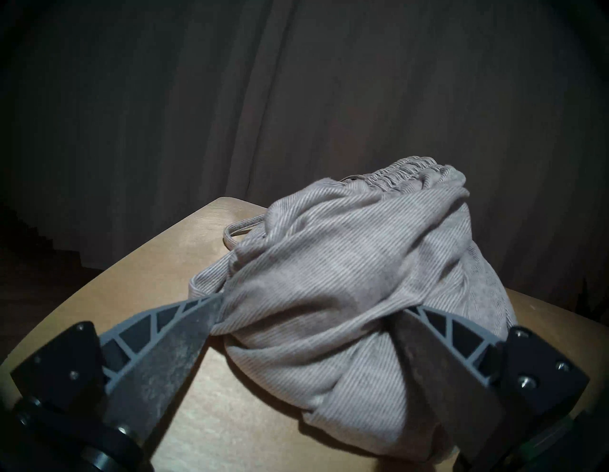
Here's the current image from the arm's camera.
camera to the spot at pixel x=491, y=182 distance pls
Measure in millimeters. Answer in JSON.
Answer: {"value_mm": 778}
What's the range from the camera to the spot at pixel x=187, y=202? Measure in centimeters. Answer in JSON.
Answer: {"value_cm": 88.2}
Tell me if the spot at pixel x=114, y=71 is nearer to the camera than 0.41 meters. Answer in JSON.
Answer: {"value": false}
